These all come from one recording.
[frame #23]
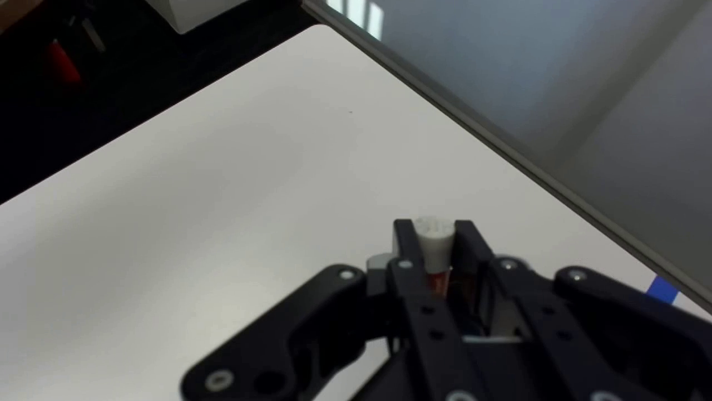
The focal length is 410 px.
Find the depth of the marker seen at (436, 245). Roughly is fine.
165mm
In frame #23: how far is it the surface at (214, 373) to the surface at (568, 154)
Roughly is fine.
1353mm
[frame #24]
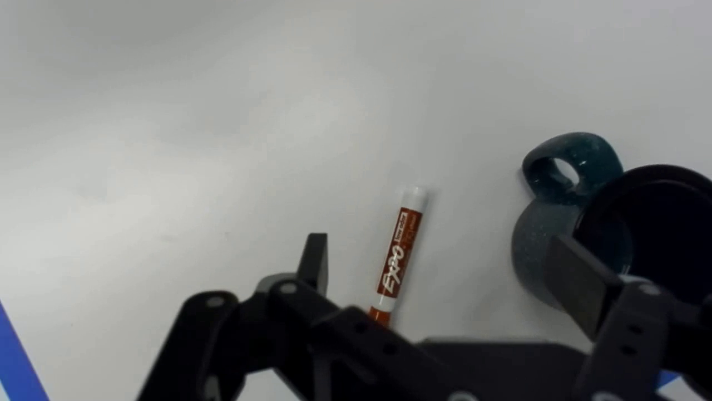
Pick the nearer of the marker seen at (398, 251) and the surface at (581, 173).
The surface at (581, 173)
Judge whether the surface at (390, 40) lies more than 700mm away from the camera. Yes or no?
No
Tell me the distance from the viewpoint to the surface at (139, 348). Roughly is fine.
295mm
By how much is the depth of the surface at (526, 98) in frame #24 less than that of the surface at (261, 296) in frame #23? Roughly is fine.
52mm
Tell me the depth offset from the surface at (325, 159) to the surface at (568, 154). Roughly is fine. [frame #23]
801mm
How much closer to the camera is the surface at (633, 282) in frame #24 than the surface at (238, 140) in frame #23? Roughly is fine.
328mm
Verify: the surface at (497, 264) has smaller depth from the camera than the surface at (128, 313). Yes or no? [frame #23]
Yes
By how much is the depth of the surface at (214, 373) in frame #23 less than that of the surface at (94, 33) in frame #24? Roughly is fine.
222mm
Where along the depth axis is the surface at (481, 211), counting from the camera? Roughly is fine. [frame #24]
312mm
